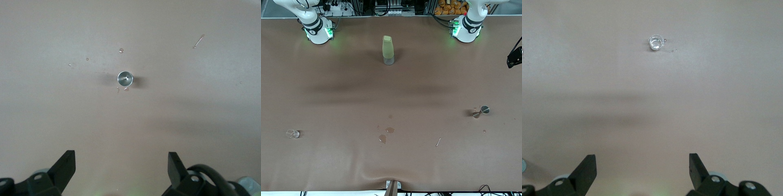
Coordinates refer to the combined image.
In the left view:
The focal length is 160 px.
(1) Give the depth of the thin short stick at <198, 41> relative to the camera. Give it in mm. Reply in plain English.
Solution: The distance between the lens and the thin short stick at <198, 41> is 579 mm.
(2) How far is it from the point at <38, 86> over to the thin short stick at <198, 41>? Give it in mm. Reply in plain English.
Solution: Straight-line distance, the point at <38, 86> to the thin short stick at <198, 41>: 640 mm.
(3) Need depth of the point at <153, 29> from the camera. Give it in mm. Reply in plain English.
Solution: Along the camera's viewing axis, the point at <153, 29> is 578 mm out.
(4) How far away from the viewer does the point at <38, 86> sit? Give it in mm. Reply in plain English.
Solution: The estimated depth of the point at <38, 86> from the camera is 626 mm.
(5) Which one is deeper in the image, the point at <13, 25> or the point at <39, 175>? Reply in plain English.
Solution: In terms of distance to the camera, between the point at <39, 175> and the point at <13, 25> the larger belongs to the point at <13, 25>.
